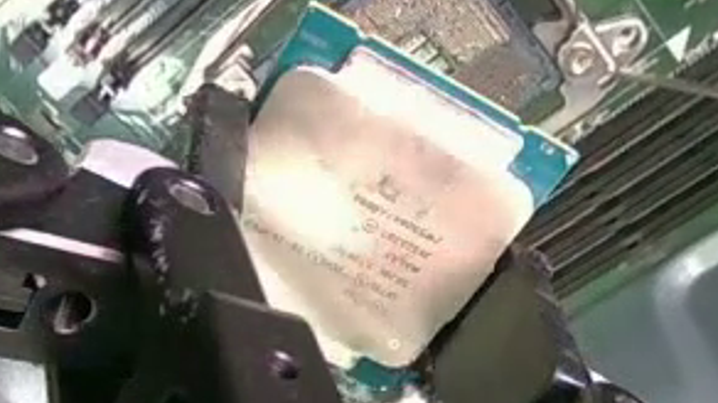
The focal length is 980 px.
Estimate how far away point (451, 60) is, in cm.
24.1
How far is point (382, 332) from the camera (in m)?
0.154
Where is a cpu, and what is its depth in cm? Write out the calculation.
Position in the image: (402, 187)
Endpoints: (248, 126), (493, 268)
Size in the image = √((493 - 248)² + (268 - 126)²) = 283 px
True size ≈ 4.3 cm
Distance from the camera = focal length · true size / size in the image = 980 · 4.3 / 283 = 14.9 cm
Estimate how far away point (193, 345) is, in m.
0.087
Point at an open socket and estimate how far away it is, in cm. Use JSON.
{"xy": [458, 11], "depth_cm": 23.5}
